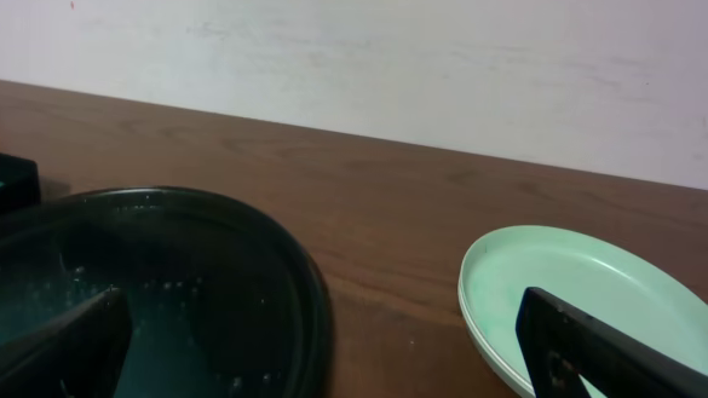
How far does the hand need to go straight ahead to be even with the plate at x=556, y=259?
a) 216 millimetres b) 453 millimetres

a) 216 millimetres

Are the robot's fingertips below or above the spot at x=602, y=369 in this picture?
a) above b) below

a) above

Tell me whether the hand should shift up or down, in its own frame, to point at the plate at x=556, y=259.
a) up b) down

b) down

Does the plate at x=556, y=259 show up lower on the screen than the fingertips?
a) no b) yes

a) no

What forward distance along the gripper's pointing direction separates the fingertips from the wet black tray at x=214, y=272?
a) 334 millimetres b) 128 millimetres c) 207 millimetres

c) 207 millimetres

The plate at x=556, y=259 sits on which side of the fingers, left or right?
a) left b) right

b) right

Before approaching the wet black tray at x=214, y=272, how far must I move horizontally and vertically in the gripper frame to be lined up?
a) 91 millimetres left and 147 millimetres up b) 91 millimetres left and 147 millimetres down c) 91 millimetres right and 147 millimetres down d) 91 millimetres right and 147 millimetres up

b) 91 millimetres left and 147 millimetres down

